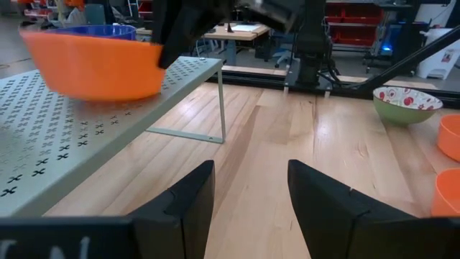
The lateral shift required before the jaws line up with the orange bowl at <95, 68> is 4.4in left.
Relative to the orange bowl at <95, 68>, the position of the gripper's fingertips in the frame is lower.
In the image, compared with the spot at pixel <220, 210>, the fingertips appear higher.
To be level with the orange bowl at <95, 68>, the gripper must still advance 3.1in.
